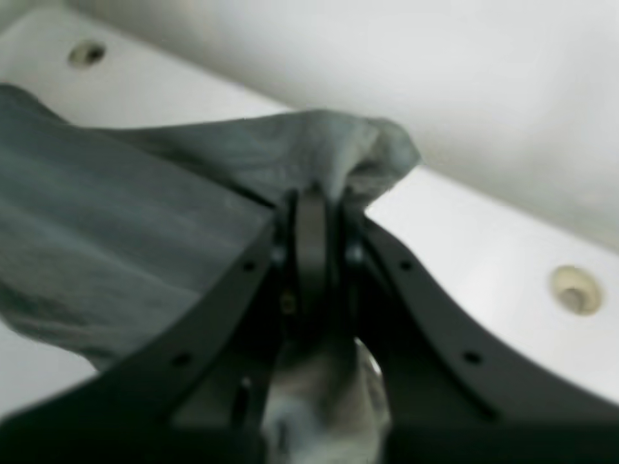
From where this photo was taken, how far away is the spot at (596, 278)? A rough figure will do. 44 cm
From where this photo was taken, how far away is the spot at (543, 115)? A rough figure will do. 40 cm
From where this photo was taken, how far away is the spot at (561, 307)? A rough figure will do. 42 cm
From where this photo was taken, how far away is the spot at (547, 215)? A rough figure will do. 49 cm
From where this photo was taken, how far away is the spot at (604, 241)? A rough figure will do. 47 cm
From where this photo was taken, how far away is the spot at (14, 362)? A rough figure will do. 42 cm
Next, the distance between the spot at (14, 362) and the spot at (547, 215). A rough figure will do. 71 cm
